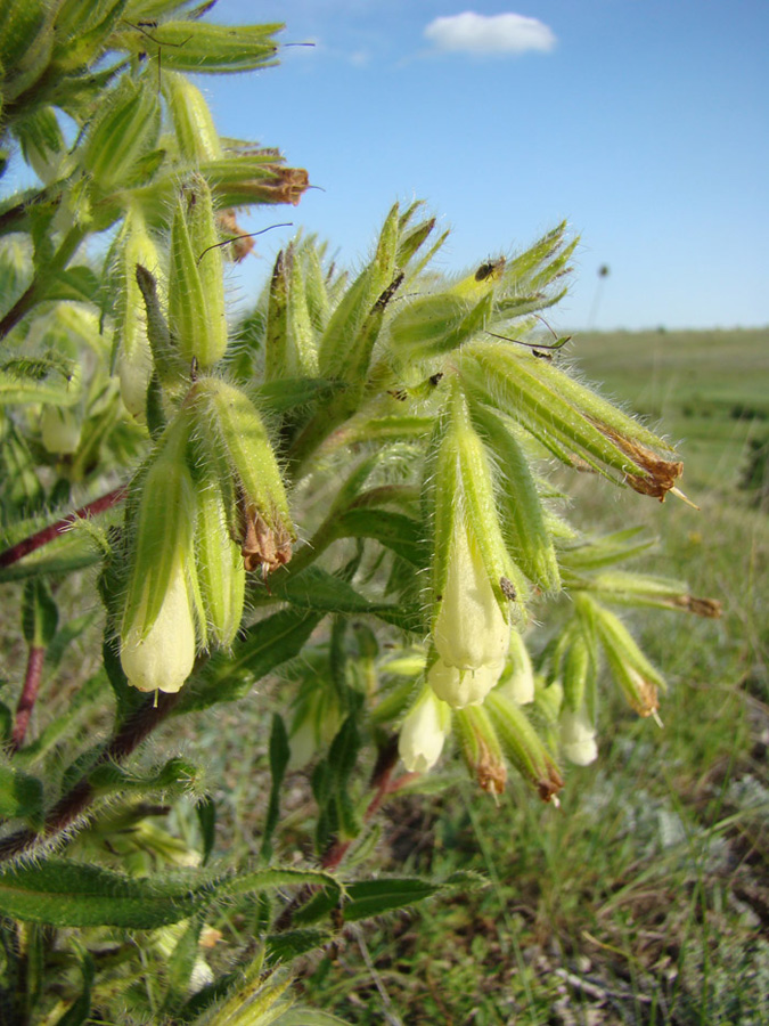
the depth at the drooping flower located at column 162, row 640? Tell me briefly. About 10.4 cm.
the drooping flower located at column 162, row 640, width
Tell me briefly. The drooping flower located at column 162, row 640: about 0.7 cm.
